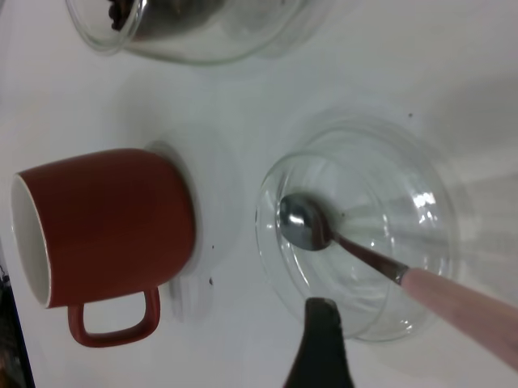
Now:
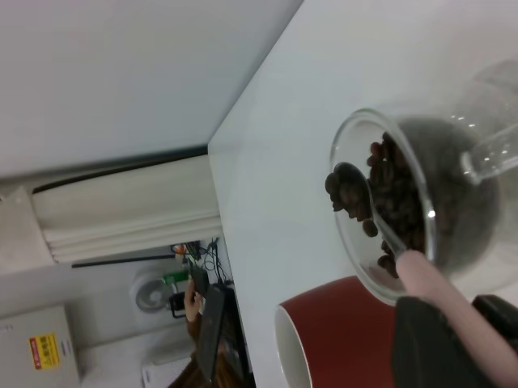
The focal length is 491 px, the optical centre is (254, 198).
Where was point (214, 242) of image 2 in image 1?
out of view
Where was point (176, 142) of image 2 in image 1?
out of view
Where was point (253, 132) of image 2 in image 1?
[17, 50]
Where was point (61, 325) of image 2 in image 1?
out of view
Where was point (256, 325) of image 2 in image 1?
[30, 302]
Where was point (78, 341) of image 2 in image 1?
out of view
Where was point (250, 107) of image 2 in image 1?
[12, 19]
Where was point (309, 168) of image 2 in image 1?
[74, 63]
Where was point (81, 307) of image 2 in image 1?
out of view
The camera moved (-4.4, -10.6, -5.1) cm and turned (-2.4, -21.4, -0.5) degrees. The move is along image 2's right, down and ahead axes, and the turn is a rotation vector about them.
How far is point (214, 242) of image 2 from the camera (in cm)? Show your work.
Same point in image 1: out of view, so can't triangulate
Estimated depth ≈ 157.5 cm
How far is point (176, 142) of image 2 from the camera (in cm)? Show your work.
Same point in image 1: out of view, so can't triangulate
Estimated depth ≈ 91.9 cm
